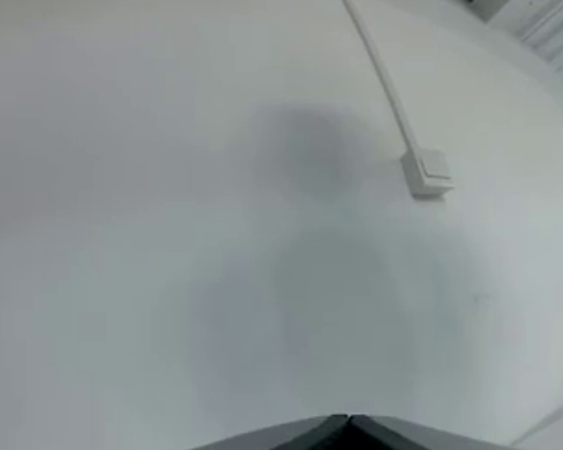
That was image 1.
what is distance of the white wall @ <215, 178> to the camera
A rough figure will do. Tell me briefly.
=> 405 millimeters from the camera.
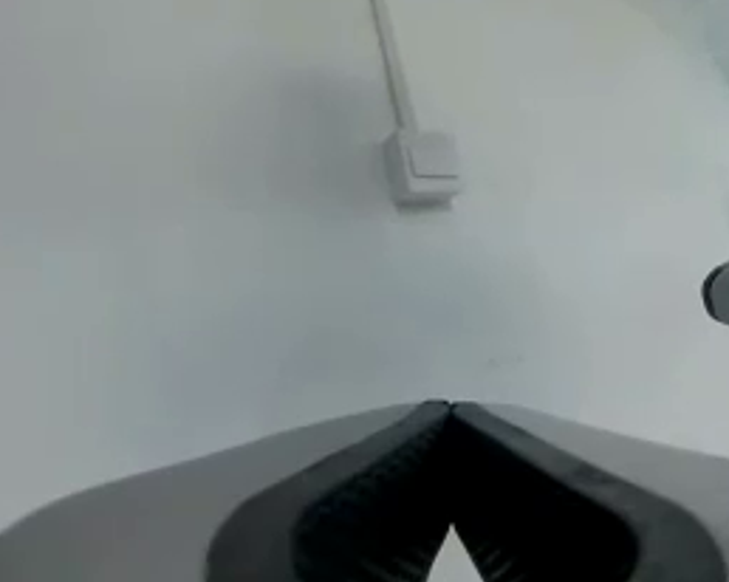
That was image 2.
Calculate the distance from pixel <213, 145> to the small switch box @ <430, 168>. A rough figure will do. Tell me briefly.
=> Roughly 241 millimeters in a straight line.
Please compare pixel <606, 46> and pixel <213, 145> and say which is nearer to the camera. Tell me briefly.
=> It looks like pixel <213, 145> is nearer.
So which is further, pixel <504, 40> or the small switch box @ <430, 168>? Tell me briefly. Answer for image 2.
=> Pixel <504, 40> is the farther one.
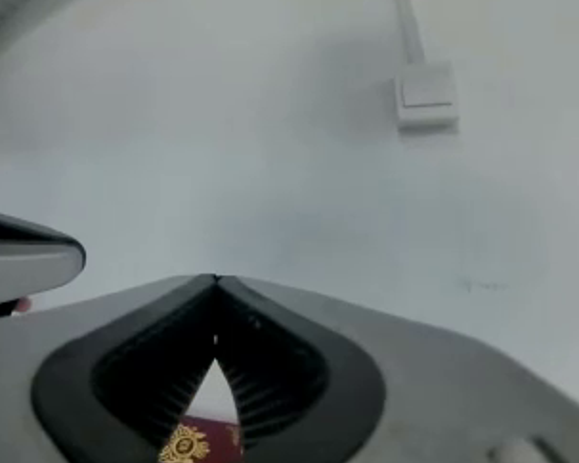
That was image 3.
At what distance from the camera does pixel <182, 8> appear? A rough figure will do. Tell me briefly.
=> Its depth is about 534 millimeters.
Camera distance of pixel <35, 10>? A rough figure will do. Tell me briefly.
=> Pixel <35, 10> sits about 901 millimeters away.
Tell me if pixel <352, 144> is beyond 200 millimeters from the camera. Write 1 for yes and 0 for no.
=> 1
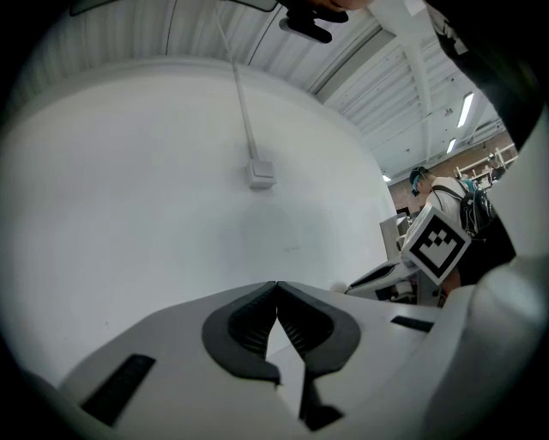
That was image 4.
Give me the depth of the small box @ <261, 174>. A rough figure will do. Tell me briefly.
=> Depth: 375 millimeters.
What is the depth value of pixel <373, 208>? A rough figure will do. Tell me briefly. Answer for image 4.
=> Roughly 883 millimeters.
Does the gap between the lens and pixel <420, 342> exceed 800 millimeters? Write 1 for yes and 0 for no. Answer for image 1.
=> 0
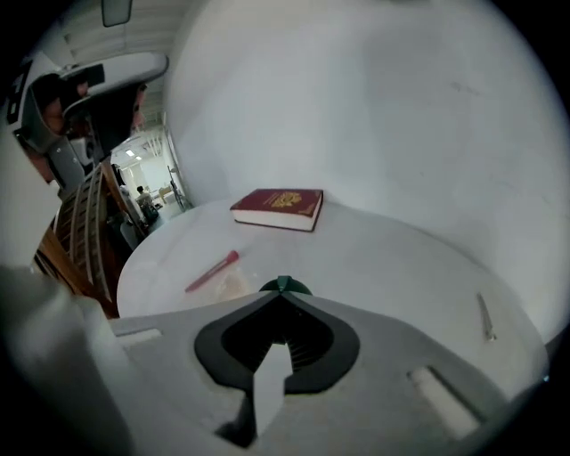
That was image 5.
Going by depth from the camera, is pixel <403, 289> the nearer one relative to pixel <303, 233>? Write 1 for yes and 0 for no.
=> 1
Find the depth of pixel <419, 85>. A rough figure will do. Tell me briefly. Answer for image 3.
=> Maybe 360 millimeters.
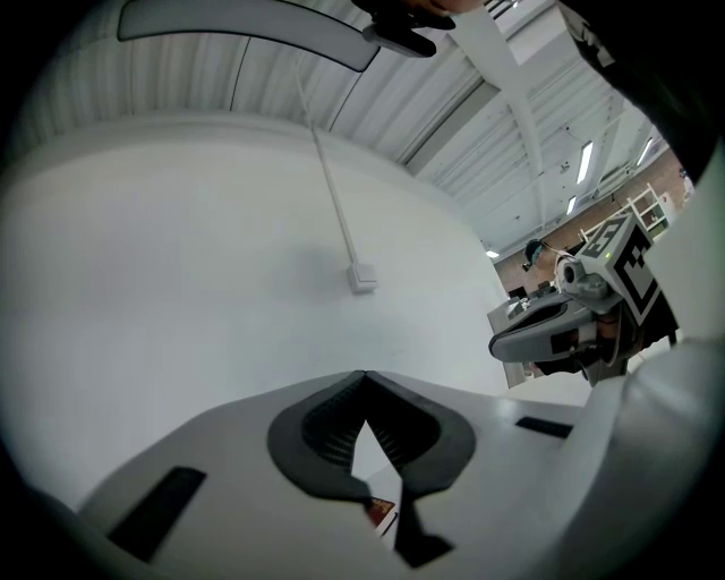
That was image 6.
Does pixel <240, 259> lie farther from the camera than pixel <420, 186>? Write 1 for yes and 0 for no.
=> 0
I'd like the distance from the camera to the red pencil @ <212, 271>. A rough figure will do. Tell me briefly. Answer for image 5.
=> It's about 222 millimeters away.
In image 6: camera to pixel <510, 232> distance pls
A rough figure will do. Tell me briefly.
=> About 2973 millimeters from the camera.
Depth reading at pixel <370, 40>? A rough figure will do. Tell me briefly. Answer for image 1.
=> The camera is 645 millimeters from pixel <370, 40>.
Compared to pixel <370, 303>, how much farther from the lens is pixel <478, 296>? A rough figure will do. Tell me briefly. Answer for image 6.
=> Something like 538 millimeters.
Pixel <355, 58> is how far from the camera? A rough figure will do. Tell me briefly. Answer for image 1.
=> I'd estimate 599 millimeters.
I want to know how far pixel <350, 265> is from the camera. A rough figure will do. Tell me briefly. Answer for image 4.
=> 550 millimeters from the camera.
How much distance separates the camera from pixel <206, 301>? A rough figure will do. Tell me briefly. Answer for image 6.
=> Somewhere near 295 millimeters.
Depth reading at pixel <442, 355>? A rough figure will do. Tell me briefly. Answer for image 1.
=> I'd estimate 372 millimeters.
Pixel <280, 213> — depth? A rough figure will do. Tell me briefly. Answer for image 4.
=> Roughly 425 millimeters from the viewpoint.
